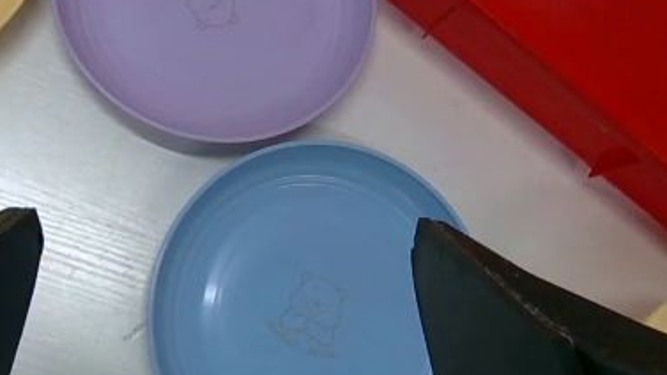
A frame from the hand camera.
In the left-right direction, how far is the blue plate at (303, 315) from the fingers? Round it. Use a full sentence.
With respect to the gripper tips, the lateral displacement of the blue plate at (303, 315) is 4 cm to the right.

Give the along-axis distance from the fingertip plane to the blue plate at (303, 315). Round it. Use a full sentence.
The approach depth from the fingertips to the blue plate at (303, 315) is about 10 cm.

